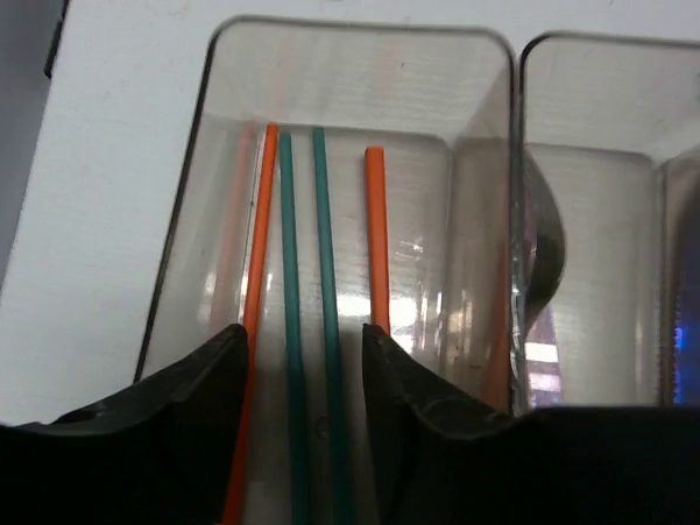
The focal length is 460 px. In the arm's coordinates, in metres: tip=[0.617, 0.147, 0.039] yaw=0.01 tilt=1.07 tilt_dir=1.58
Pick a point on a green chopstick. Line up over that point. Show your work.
Green chopstick: pixel (333, 366)
Going straight down, the gripper lands at: (303, 337)
Gap right in the picture ≈ 0.011 m
Gap up in the picture ≈ -0.010 m
Picture right, in the arm's axes = (cos(yaw), sin(yaw)) = (cos(0.01), sin(0.01)) = (1.000, 0.010)
Picture up, in the arm's axes = (-sin(yaw), cos(yaw)) = (-0.010, 1.000)
Move = gap right · picture right + gap up · picture up = 0.011 · (1.000, 0.010) + (-0.010) · (-0.010, 1.000) = (0.011, -0.010) m
New position = tip + move = (0.617, 0.147) + (0.011, -0.010) = (0.628, 0.137) m
Distance to move = √(0.011² + (-0.010)²) = 0.015 m
Lined up before the move (within 0.02 m)? 0.015 < 0.02, so yes
